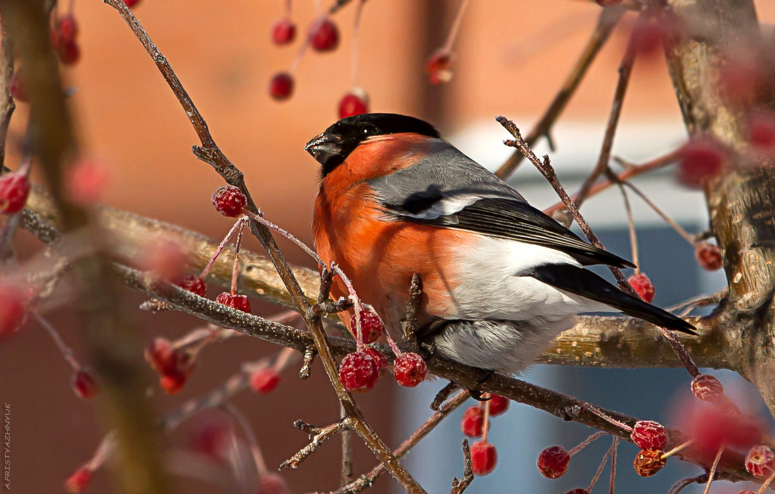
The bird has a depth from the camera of 41.5 centimeters.
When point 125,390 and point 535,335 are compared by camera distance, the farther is point 535,335.
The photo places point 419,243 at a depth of 41.5 centimeters.
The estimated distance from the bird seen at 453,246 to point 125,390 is 20.9 centimeters.
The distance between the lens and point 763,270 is 37.8 centimeters.
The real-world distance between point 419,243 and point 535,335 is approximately 4.8 centimeters.
